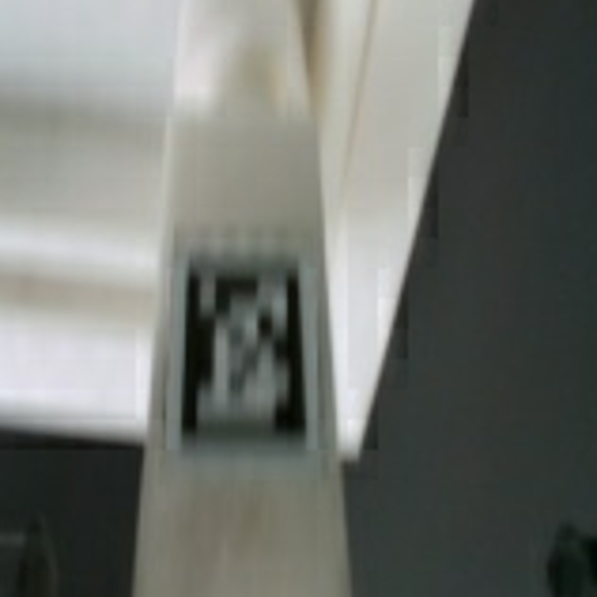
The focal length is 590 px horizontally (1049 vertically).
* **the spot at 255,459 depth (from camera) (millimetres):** 95
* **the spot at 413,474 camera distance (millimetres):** 240
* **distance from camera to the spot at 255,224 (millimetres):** 112
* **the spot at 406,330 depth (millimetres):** 209
